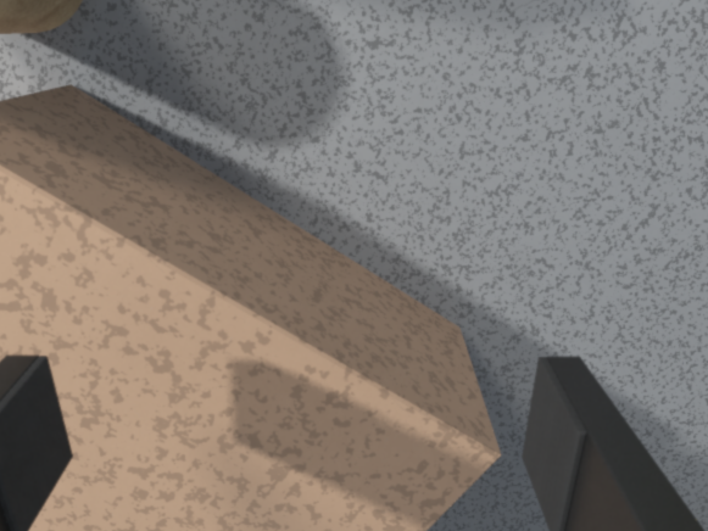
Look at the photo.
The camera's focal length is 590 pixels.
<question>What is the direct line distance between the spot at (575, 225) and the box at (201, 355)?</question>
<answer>13.0 centimetres.</answer>
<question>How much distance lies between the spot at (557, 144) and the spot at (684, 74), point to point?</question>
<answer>4.1 centimetres.</answer>
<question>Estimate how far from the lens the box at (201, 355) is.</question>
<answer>13.8 centimetres.</answer>
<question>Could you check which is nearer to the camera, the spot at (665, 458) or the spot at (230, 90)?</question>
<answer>The spot at (230, 90).</answer>
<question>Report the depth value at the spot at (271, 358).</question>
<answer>13.9 centimetres.</answer>
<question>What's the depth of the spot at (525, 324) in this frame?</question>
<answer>21.2 centimetres.</answer>
